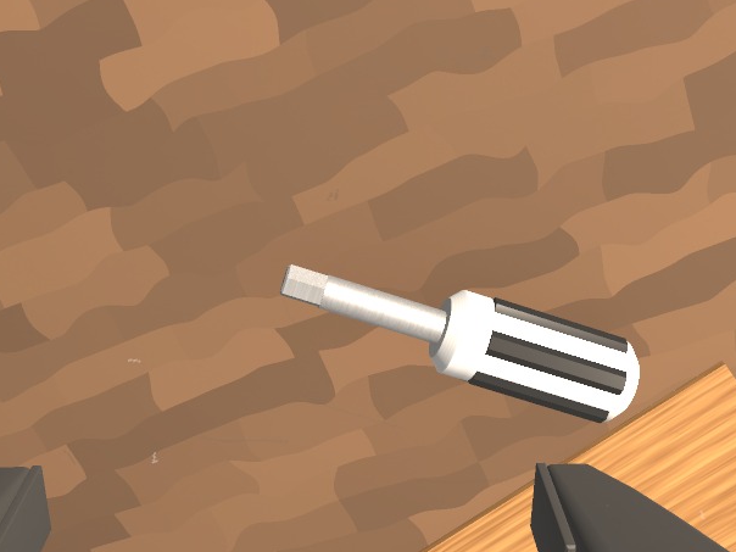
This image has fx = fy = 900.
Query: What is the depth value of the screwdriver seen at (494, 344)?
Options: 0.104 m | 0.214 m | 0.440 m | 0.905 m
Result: 0.214 m
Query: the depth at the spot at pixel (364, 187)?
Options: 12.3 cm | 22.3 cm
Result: 22.3 cm
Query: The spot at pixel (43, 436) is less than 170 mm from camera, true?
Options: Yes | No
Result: No
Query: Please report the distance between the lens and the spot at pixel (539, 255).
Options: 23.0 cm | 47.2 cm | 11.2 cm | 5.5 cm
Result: 23.0 cm
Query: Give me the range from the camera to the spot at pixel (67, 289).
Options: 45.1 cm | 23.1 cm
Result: 23.1 cm
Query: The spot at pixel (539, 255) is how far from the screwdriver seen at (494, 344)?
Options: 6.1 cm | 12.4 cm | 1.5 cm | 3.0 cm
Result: 3.0 cm
